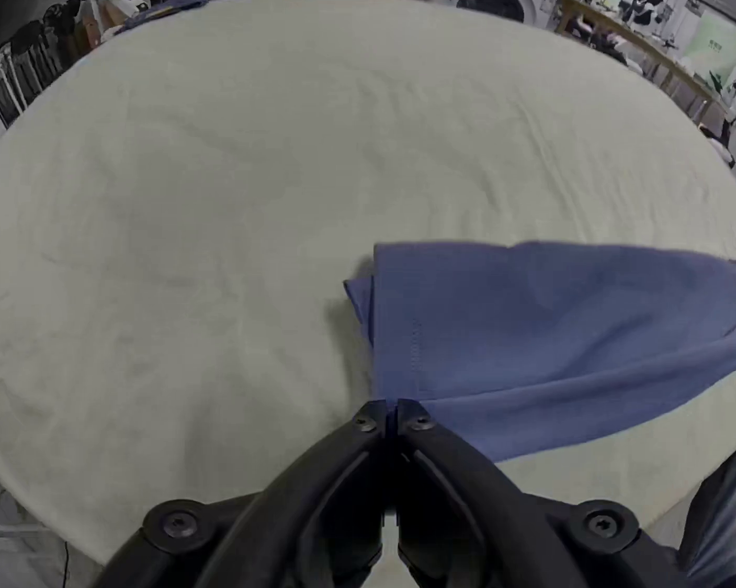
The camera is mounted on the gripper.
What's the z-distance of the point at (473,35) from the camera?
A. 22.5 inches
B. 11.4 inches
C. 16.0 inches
C. 16.0 inches
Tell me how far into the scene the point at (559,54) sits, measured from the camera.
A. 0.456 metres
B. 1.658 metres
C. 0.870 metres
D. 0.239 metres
A. 0.456 metres
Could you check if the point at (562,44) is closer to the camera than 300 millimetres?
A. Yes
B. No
B. No
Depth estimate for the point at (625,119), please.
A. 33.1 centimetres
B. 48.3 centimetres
A. 33.1 centimetres
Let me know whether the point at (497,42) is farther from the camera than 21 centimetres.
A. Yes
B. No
A. Yes
